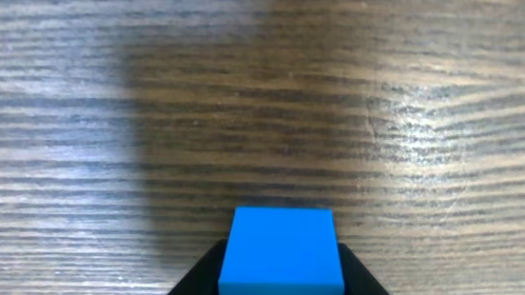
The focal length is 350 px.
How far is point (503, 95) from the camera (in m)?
0.078
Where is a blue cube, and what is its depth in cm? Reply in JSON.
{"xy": [279, 281], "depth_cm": 6.9}
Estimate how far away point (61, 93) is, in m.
0.079
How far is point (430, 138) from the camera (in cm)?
8.3
